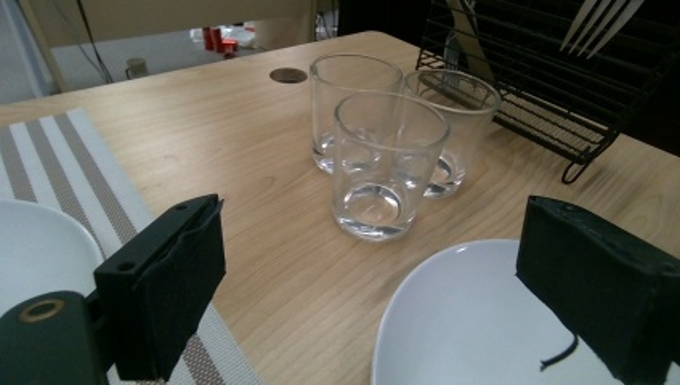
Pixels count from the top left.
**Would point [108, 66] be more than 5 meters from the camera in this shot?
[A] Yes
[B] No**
[B]

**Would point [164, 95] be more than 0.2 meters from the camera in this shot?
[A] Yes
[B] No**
[A]

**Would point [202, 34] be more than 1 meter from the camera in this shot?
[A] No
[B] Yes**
[B]

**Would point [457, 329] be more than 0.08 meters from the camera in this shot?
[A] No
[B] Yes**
[B]

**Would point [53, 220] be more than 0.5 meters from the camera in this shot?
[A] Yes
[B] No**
[B]

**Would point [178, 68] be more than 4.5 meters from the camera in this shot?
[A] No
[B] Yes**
[A]

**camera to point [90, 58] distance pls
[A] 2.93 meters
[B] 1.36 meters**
[B]

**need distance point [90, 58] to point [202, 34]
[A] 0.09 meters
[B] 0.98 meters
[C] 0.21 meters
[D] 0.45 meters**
[B]

